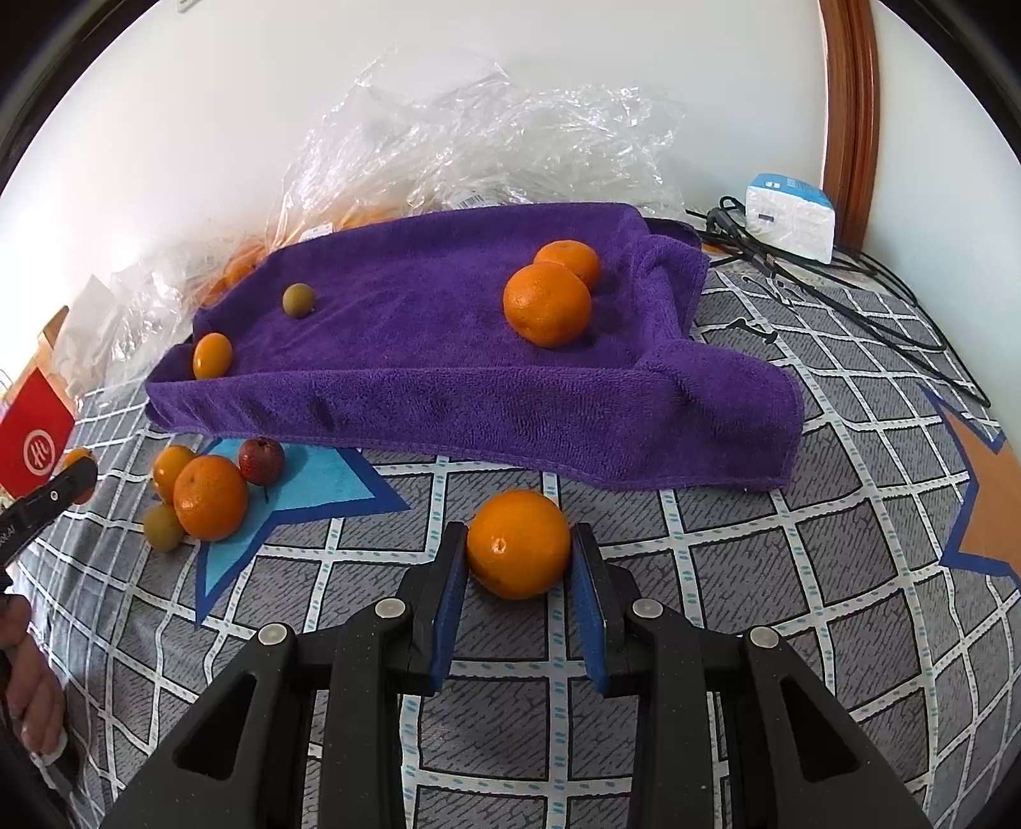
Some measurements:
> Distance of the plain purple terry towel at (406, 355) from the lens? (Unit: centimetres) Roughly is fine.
20 centimetres
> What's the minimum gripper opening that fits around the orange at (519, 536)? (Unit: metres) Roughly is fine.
0.03 metres
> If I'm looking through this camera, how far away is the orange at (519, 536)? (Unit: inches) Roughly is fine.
4 inches
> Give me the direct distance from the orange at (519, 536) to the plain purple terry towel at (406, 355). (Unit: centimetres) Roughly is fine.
14 centimetres
